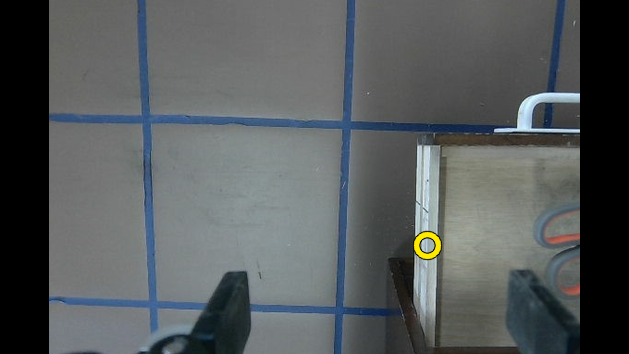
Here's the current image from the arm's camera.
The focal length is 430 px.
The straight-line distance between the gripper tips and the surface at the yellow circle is 23.1 centimeters.
